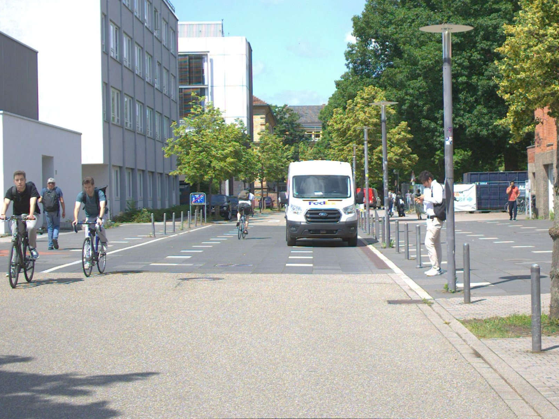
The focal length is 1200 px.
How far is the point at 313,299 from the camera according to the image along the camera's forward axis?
53.9 feet

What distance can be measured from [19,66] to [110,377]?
4238 centimetres

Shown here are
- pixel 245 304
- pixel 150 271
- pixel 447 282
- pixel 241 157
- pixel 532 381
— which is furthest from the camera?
pixel 241 157

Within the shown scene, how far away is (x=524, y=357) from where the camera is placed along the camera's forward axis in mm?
10594

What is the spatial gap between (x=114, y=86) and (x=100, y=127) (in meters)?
2.77

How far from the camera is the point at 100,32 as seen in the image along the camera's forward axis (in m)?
62.1

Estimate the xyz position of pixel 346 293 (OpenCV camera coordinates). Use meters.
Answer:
(0.97, 1.21, 17.32)

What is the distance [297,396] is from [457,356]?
2573 mm

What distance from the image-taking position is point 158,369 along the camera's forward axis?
9.99 metres

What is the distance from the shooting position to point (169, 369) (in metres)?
9.93

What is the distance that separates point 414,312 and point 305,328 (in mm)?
2168

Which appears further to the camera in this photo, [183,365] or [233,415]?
[183,365]

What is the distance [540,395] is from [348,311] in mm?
6285

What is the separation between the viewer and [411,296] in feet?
54.5

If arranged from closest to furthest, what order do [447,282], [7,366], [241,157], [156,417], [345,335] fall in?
1. [156,417]
2. [7,366]
3. [345,335]
4. [447,282]
5. [241,157]

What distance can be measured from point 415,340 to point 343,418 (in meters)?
4.27

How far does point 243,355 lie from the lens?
10725 millimetres

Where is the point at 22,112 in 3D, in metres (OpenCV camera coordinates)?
(-9.48, -3.57, 44.29)

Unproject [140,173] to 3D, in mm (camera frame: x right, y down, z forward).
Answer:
(-8401, -2149, 72342)

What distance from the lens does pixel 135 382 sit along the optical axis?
9.39 metres

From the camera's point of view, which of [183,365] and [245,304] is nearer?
[183,365]

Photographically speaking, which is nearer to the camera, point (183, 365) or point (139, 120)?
point (183, 365)

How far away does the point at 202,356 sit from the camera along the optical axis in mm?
10692
